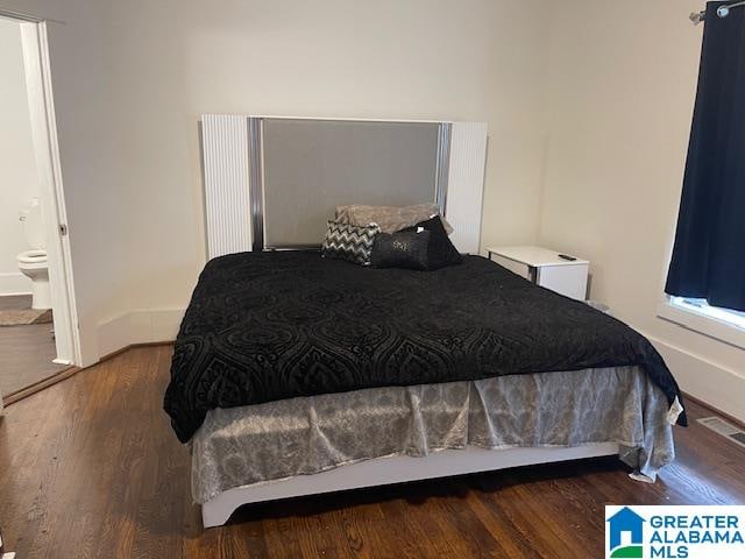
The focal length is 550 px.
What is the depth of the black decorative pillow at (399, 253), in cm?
334.6
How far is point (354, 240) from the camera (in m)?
3.498
